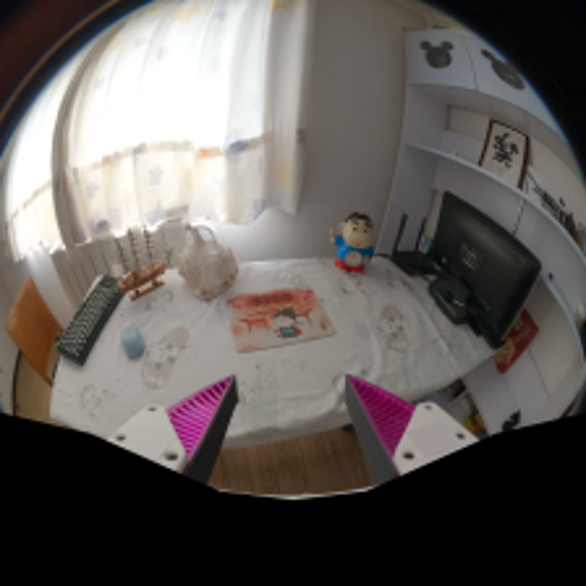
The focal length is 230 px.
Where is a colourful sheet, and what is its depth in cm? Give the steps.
Position in the image: (278, 317)
Opposite edges: (230, 324), (323, 312)
Size in the image = √((323 - 230)² + (324 - 312)²) = 94 px
Physical size ≈ 26.2 cm
Depth = focal length × physical size / size in the image = 230 × 26.2 / 94 = 64.1 cm
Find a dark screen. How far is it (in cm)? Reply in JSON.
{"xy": [485, 257], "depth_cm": 52.9}
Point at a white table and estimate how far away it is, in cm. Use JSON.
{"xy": [289, 375], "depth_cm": 48.6}
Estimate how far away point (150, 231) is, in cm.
75.4
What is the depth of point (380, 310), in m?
0.683
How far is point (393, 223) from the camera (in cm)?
105.9
